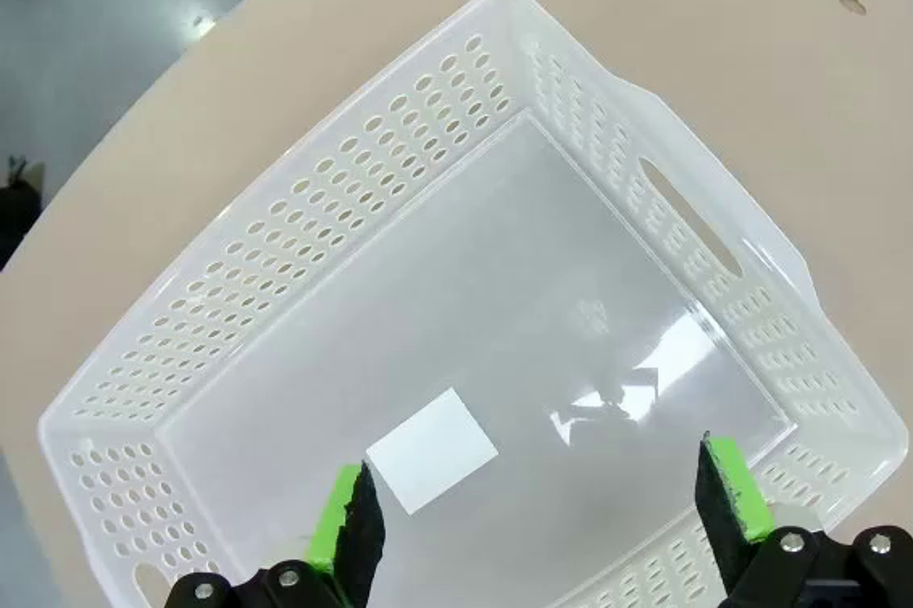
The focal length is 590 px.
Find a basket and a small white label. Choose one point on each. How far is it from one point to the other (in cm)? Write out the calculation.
Basket: pixel (500, 289), depth ≈ 24.8 cm
Small white label: pixel (439, 444), depth ≈ 23.8 cm
Gap in the image plane ≈ 7.0 cm
Depth gap = 24.8 − 23.8 = 1.0 cm
Straight-line distance = √(gap in the image plane² + depth gap²) = √(7.0² + 1.0²) = 7.1 cm
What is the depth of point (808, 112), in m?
0.257
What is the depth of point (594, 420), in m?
0.236
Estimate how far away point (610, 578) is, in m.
0.225
